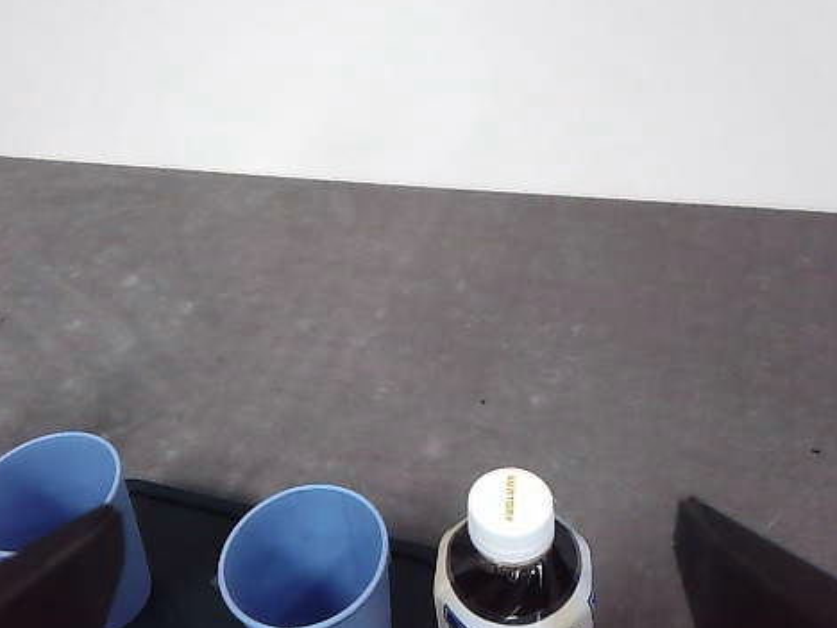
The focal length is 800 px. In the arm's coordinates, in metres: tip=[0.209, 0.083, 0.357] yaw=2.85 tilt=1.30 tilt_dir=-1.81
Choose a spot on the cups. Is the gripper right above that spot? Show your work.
Cups: at (45, 509)
Spot straight below the gripper: below the image
Gap right in the image ≈ -0.251 m
Gap up in the image ≈ 0.240 m
Image right, in the arm's axes = (cos(yaw), sin(yaw)) = (cos(2.85), sin(2.85)) = (-0.958, 0.287)
Image up, in the arm's axes = (-sin(yaw), cos(yaw)) = (-0.287, -0.958)
Move = gap right × image right + gap up × image up = -0.251 × (-0.958, 0.287) + 0.240 × (-0.287, -0.958) = (0.172, -0.302) m
Goal = tip + move = (0.209, 0.083) + (0.172, -0.302) = (0.381, -0.219) m
Distance to move = √(0.172² + (-0.302)²) = 0.348 m
Lined up (within 0.02 m)? 0.348 ≥ 0.02, so no
